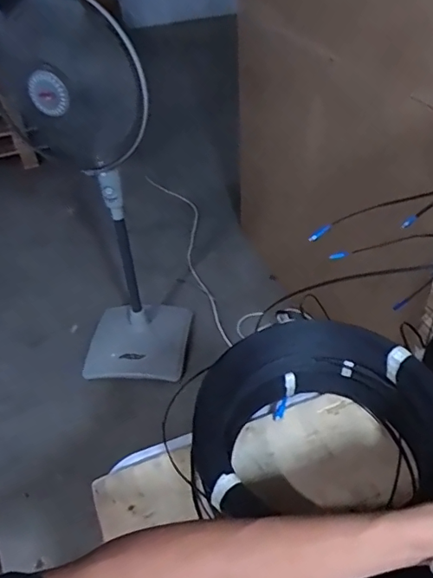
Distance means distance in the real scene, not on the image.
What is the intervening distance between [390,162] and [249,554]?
205.0cm

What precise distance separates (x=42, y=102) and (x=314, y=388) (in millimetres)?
917

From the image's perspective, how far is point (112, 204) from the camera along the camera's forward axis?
1591 millimetres

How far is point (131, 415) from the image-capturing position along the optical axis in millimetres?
1770

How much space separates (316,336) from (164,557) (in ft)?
1.31

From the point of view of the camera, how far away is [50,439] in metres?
1.74

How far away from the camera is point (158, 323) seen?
1.97 metres

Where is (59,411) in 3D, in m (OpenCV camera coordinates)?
(-0.559, 0.436, 1.809)

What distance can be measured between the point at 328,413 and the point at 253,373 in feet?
0.52

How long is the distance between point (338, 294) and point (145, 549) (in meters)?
1.24

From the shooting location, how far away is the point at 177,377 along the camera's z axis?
185.2cm

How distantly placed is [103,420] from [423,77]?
5.559 ft

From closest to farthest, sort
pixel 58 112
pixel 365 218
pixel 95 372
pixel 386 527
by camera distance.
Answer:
pixel 386 527
pixel 58 112
pixel 95 372
pixel 365 218

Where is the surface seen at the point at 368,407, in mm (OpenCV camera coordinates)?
(232, 182, 762)

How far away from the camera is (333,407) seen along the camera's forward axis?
2.520ft

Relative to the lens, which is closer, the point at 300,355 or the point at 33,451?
the point at 300,355

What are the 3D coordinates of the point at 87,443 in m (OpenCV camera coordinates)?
(-0.436, 0.524, 1.721)

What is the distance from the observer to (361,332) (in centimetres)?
69.4

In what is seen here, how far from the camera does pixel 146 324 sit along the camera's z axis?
1963mm

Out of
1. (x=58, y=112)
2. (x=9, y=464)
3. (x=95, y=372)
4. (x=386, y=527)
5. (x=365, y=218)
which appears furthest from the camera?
(x=365, y=218)

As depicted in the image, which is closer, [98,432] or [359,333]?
[359,333]

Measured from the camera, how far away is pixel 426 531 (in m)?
0.34

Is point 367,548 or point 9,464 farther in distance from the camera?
point 9,464
